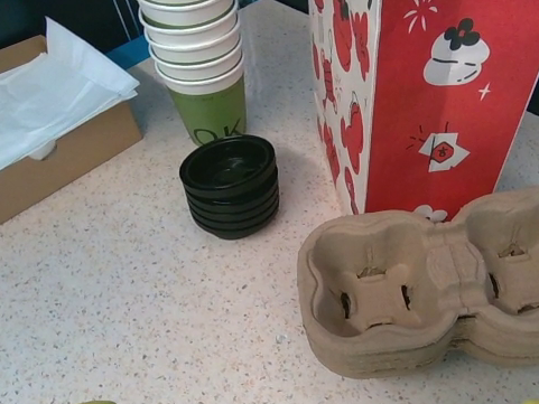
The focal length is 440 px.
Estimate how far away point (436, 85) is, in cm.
26.8
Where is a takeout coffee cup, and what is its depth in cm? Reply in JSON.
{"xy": [211, 106], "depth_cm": 44.7}
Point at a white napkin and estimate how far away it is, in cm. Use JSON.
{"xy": [19, 110], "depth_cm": 51.3}
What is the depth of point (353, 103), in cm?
31.1
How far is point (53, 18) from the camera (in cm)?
58.4
